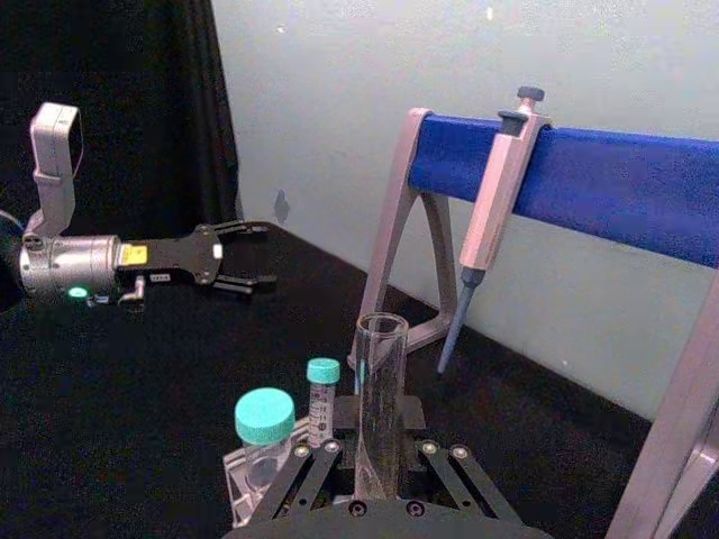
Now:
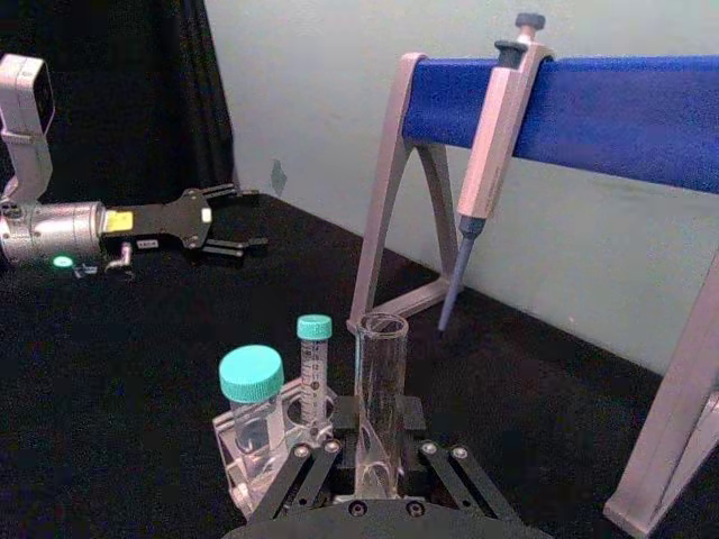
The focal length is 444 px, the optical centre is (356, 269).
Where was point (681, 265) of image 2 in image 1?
[669, 317]
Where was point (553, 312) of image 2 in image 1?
[547, 355]
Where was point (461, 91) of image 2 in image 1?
[464, 148]
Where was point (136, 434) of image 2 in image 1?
[141, 465]
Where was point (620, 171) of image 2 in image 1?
[612, 235]
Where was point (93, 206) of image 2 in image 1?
[110, 239]
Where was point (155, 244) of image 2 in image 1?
[167, 278]
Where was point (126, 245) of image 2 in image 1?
[140, 278]
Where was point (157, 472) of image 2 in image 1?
[162, 505]
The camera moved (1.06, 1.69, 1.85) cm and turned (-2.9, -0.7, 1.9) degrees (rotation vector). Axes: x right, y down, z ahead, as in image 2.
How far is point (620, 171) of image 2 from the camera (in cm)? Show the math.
Same point in image 1: (612, 235)
Lens distortion: small
With the camera's turn undone = (612, 235) rotated by (2.9, 0.7, -1.9) degrees = (619, 203)
Disparity in y = 203 - 171 = 32 px
Pixels from centre = 203 - 269 = -66 px
Depth = (focal length * move down - pixels from centre * move ahead) / disparity = (444 * 1.69 - (-66) * 1.85) / 32 = (750.36 - (-122.1)) / 32 = 872.46 / 32 = 27.3 cm
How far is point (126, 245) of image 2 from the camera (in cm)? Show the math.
Same point in image 1: (140, 278)
Lens distortion: small
With the camera's turn undone = (140, 278) rotated by (2.9, 0.7, -1.9) degrees = (147, 263)
Disparity in x = 147 - 126 = 21 px
Pixels from centre = 147 - 356 = -209 px
Depth = (focal length * move right - pixels from centre * move ahead) / disparity = (444 * 1.06 - (-209) * 1.85) / 21 = (470.64 - (-386.65)) / 21 = 857.29 / 21 = 40.8 cm
